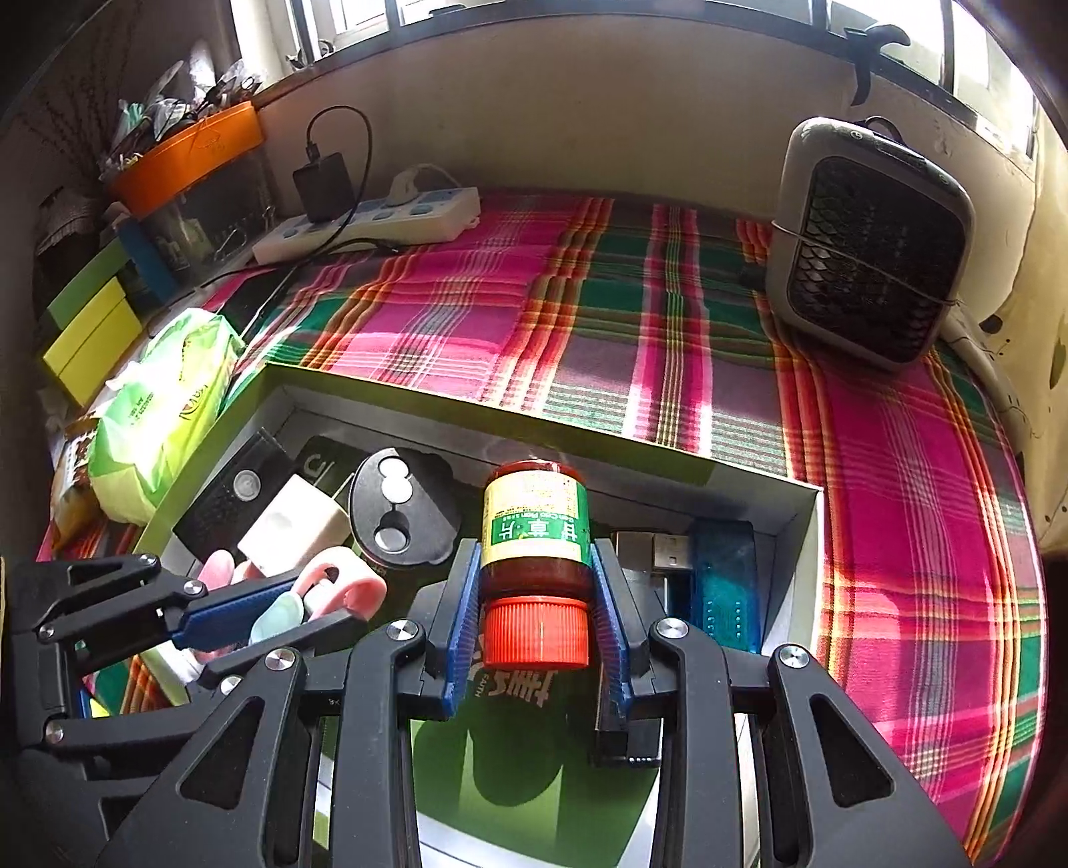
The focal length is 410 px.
A graduated filter darkens the photo progressively toward its bottom edge. Which of the power strip at pixel (439, 215) or the red-capped bottle at pixel (535, 579) gets darkened more?
[A] the red-capped bottle
[B] the power strip
A
In a nearest-first ordering of the power strip at pixel (439, 215) and the red-capped bottle at pixel (535, 579) by distance from the camera, would placing the red-capped bottle at pixel (535, 579) second be wrong or correct?
[A] correct
[B] wrong
B
Comparing closeness to the camera, which of these claims is accurate: the power strip at pixel (439, 215) is nearer or the red-capped bottle at pixel (535, 579) is nearer?
[A] the power strip is nearer
[B] the red-capped bottle is nearer
B
